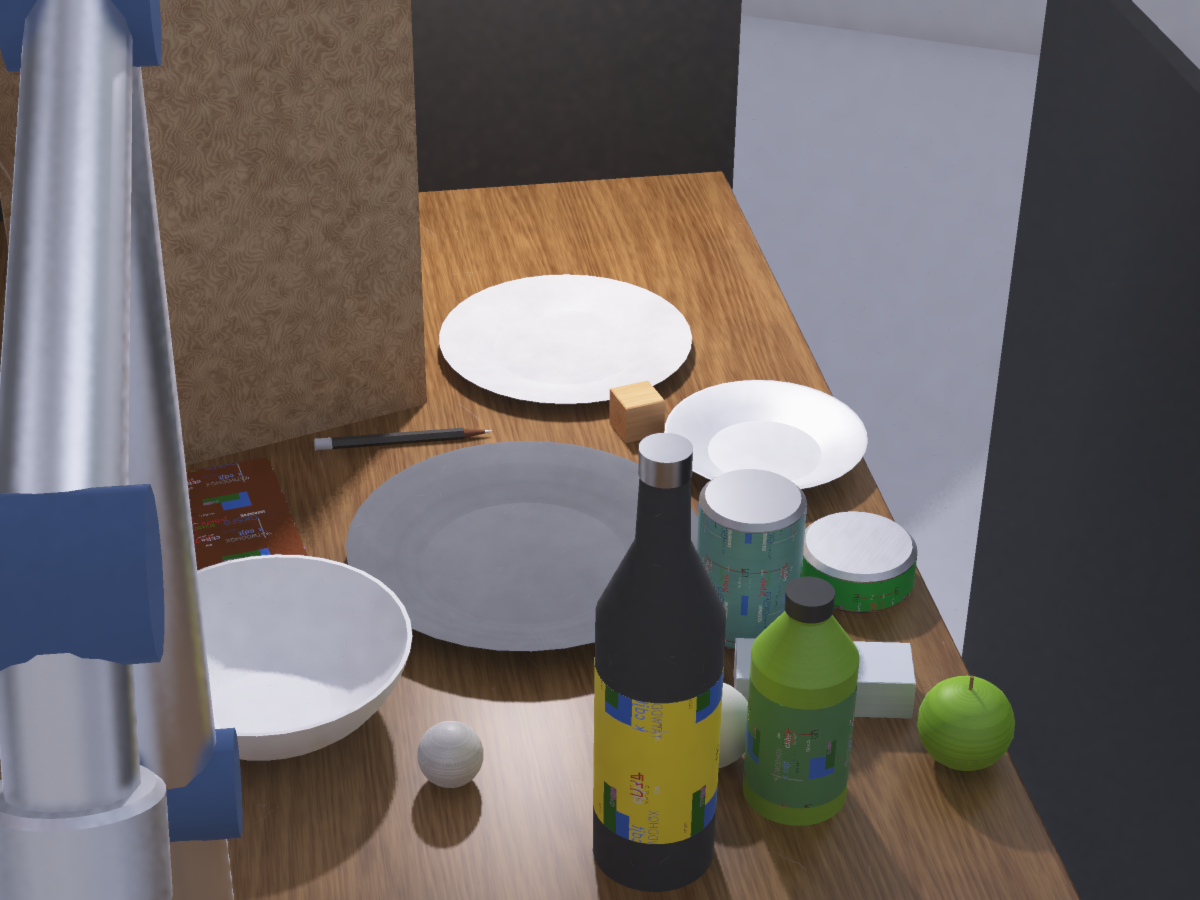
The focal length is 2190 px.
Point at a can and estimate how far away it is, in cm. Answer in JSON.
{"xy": [861, 560], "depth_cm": 156.5}
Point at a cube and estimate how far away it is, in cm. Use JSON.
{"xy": [636, 411], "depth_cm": 173.8}
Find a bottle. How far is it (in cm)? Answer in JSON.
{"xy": [658, 690], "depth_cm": 124.9}
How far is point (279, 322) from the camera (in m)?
1.693
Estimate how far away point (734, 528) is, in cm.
147.4
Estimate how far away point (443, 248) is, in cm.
202.2
